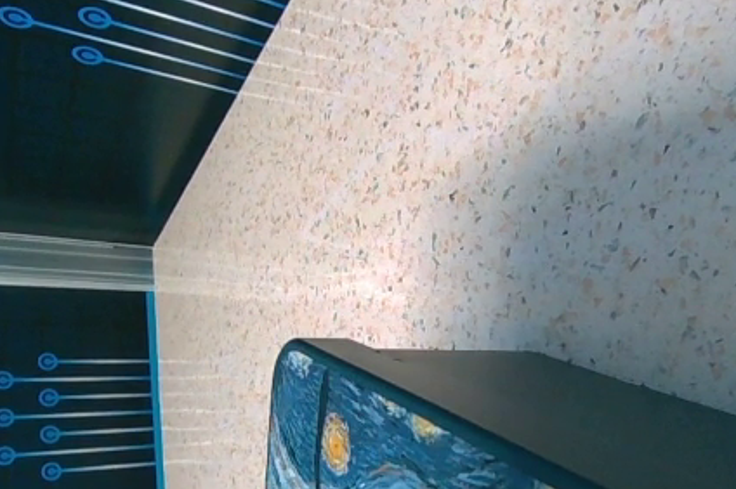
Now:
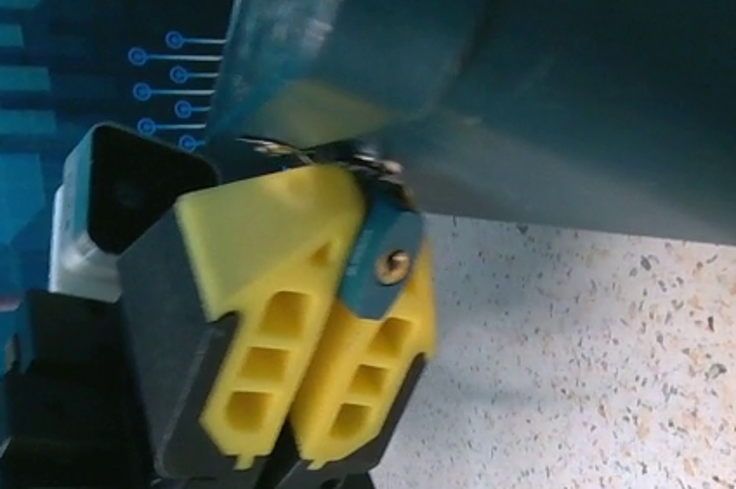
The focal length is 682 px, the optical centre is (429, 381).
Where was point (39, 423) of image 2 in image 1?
out of view
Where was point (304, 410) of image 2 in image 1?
out of view
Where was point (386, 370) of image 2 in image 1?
out of view
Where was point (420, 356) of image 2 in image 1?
out of view
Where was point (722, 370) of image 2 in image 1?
out of view
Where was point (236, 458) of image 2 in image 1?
out of view
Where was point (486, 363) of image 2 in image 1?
out of view
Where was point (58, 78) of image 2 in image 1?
out of view
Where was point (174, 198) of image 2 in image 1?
out of view
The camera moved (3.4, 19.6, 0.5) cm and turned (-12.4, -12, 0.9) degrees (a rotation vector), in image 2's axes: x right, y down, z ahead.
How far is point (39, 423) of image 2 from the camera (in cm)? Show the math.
In image 1: out of view, so can't triangulate
Depth: about 15.5 cm
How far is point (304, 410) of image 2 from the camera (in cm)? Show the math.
In image 1: out of view, so can't triangulate
Depth: about 16.1 cm
